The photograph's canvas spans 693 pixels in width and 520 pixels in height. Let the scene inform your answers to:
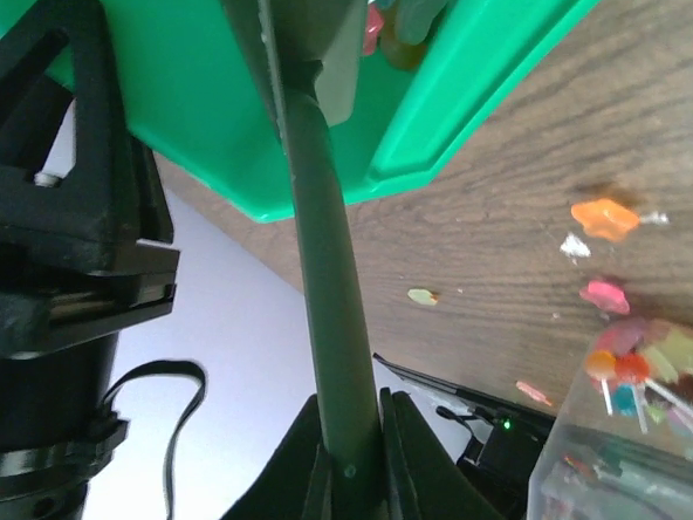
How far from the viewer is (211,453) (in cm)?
66.2

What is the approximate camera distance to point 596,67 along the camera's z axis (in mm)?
125

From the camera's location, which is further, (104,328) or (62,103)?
(62,103)

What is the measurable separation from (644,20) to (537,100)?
3.9 centimetres

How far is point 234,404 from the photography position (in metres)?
0.679

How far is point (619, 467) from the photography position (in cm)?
21.3

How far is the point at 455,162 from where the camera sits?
0.199m

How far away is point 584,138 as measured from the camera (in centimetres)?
14.8

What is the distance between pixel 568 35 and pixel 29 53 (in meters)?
0.155

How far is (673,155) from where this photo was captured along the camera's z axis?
0.442ft

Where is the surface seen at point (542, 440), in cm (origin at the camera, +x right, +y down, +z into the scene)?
(20.9, 19.3, 48.5)

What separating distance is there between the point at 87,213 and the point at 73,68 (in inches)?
1.89

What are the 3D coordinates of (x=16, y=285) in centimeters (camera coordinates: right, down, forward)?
(-8.5, 0.7, 11.8)

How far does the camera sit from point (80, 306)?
0.403 ft

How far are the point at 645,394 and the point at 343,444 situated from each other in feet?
0.664

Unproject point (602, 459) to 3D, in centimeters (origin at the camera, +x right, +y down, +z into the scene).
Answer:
(12.2, 9.5, 21.6)

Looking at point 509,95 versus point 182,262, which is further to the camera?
point 182,262

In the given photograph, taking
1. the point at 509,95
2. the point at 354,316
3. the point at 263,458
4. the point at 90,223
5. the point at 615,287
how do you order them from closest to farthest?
1. the point at 354,316
2. the point at 90,223
3. the point at 509,95
4. the point at 615,287
5. the point at 263,458

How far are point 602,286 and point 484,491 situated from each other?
0.362 metres

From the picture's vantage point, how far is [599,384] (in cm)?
22.2

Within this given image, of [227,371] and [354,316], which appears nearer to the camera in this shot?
[354,316]

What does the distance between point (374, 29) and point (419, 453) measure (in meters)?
0.124

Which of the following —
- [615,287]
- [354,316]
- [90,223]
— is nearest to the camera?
[354,316]
